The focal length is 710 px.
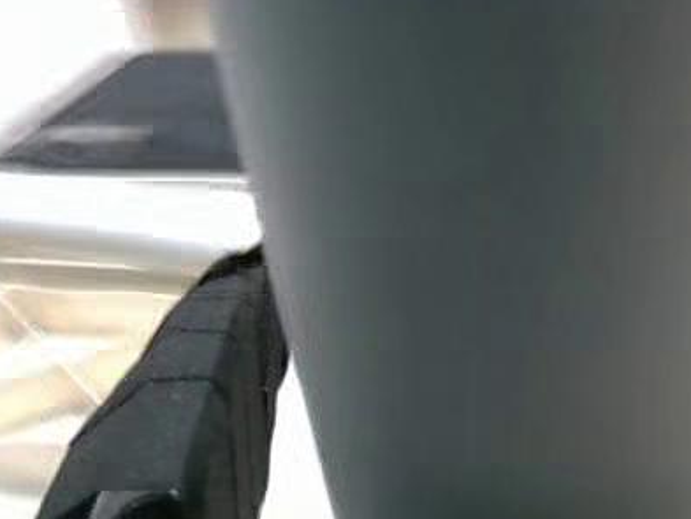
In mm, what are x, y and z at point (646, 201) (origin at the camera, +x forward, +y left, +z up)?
(48, -20, 4)

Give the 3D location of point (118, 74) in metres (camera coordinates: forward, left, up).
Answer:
(0.788, 0.252, 0.205)

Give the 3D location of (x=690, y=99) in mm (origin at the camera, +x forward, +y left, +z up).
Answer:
(45, -22, 10)

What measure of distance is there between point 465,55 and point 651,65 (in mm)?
12

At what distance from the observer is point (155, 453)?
6.4 centimetres

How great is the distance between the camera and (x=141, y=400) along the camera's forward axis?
6.9cm

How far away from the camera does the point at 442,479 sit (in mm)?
61

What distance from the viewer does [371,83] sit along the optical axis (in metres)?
0.049

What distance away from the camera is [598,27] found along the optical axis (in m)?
0.042

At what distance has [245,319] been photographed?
0.260 ft

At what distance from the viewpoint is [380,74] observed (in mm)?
48

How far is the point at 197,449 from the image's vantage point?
0.212 feet

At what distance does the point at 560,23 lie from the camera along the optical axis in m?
0.042
